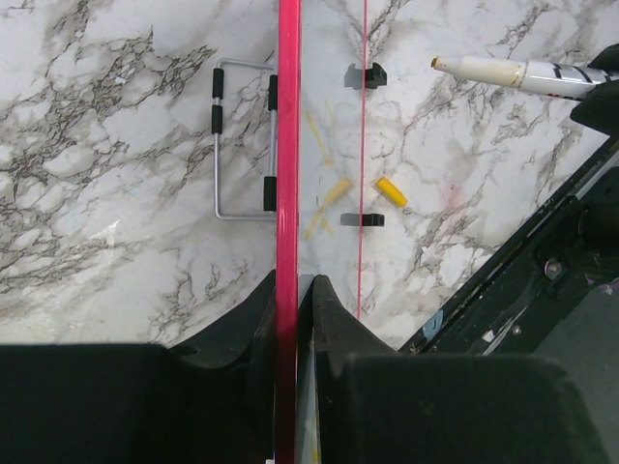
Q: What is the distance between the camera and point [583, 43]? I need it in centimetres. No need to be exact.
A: Around 51 centimetres.
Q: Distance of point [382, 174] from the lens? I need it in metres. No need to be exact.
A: Around 0.42 metres.
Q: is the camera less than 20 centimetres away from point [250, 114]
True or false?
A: False.
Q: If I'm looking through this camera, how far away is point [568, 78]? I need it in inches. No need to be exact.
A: Around 5 inches.
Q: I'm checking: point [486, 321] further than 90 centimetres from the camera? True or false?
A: False.
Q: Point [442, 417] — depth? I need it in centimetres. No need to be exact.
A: Around 3 centimetres.
